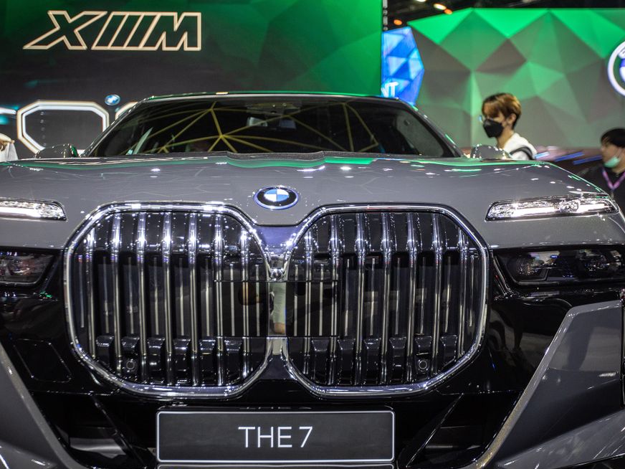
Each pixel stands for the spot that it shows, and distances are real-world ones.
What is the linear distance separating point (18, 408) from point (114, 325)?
325 mm

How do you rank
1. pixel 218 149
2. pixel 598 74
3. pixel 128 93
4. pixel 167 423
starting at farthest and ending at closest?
pixel 598 74, pixel 128 93, pixel 218 149, pixel 167 423

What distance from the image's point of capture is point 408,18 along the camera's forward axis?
18.3m

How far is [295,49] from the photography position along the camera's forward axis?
22.8 ft

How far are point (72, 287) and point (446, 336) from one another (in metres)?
0.97

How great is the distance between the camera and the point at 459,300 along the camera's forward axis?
1.87m

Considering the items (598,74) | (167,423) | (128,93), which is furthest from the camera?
(598,74)

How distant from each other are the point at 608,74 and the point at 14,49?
28.0 ft

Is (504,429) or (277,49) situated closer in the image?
(504,429)

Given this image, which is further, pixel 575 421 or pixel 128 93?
pixel 128 93

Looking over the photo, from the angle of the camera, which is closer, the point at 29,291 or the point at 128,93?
the point at 29,291

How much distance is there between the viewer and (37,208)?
73.8 inches

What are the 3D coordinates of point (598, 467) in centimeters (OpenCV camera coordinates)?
(115, 94, 292)

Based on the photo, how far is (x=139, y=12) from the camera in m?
6.75

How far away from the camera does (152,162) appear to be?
213cm

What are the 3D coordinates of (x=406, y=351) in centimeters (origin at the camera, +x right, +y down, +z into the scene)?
(24, 30, 185)

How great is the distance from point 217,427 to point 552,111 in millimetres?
10503

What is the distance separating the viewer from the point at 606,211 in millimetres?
2054

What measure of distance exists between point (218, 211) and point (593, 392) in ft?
3.65

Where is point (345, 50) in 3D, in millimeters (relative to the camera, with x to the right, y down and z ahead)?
(317, -1767, 6966)

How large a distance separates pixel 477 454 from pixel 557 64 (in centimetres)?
1030

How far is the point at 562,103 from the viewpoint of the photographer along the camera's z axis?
36.6 feet

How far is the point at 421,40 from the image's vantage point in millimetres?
11614
